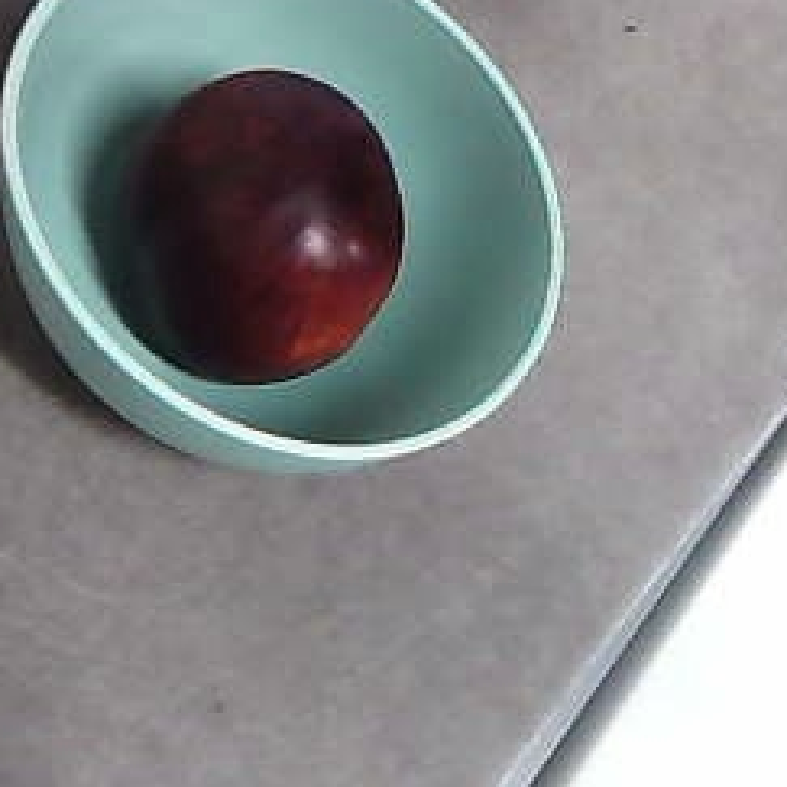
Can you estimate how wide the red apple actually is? 5.5cm.
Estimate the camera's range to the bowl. 32.1cm.
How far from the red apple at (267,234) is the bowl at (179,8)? 6.6cm.
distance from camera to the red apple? 29.1cm.
